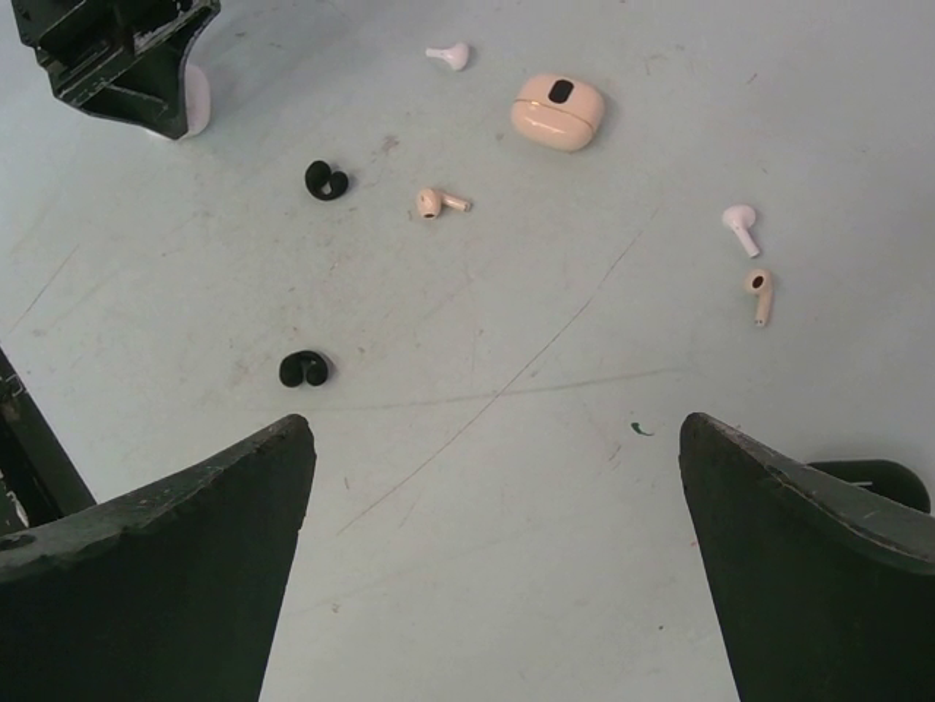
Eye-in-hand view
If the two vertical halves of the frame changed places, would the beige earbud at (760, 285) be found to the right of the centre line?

no

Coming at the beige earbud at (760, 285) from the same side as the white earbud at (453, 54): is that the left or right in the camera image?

left

